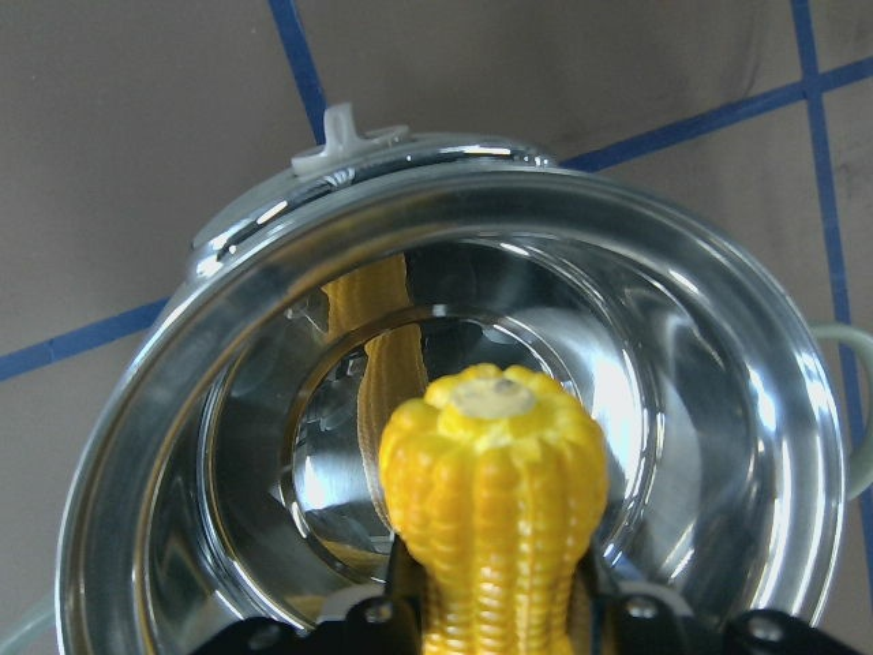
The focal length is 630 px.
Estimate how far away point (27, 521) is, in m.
0.28
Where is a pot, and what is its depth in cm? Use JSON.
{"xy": [225, 501], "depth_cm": 23.3}
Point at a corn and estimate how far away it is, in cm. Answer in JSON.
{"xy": [493, 463], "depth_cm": 12.0}
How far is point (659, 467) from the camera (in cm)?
26.0
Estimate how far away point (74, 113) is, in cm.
25.2
